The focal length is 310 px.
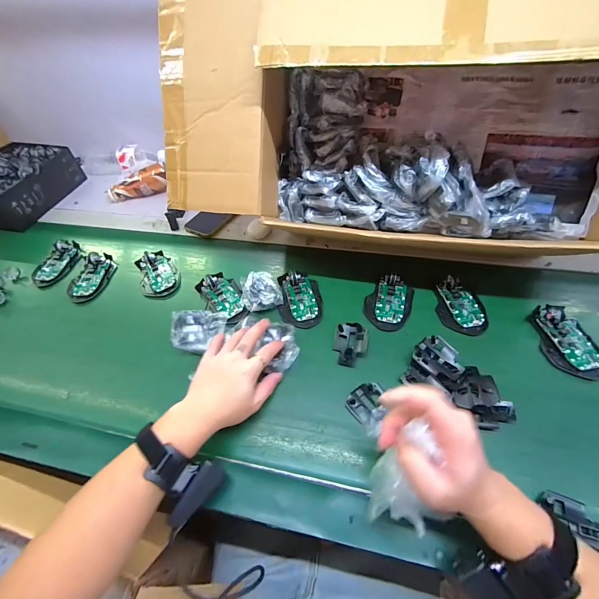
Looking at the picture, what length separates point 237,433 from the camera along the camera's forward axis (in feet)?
1.341

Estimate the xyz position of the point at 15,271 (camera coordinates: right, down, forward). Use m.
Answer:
(-0.574, -0.057, 0.623)

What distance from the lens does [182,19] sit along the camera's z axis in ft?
1.432

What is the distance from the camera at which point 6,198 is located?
0.661 meters

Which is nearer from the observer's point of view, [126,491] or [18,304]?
[126,491]

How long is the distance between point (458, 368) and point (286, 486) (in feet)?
0.895

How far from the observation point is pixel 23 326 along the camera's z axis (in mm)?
553

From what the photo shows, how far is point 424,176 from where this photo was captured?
0.463 meters

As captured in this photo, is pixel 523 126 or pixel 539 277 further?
pixel 539 277

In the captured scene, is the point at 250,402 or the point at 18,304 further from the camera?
the point at 18,304

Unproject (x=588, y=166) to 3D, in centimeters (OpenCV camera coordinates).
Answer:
(44.3, -20.4, 47.3)

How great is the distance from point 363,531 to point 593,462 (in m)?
0.337

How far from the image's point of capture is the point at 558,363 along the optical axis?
434mm

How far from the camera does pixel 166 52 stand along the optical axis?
455 mm

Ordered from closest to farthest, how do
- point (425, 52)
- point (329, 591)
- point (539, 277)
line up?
point (425, 52)
point (329, 591)
point (539, 277)

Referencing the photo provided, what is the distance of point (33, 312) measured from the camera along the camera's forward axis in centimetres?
56.9

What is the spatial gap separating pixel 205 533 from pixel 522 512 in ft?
1.901

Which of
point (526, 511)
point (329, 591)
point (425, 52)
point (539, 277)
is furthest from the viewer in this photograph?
point (539, 277)

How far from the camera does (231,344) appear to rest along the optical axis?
0.439 metres

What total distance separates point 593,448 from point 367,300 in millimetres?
365

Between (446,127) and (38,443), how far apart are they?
0.793m

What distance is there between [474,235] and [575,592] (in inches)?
16.50

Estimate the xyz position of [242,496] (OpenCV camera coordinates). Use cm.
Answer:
(-6.7, 23.1, 36.2)
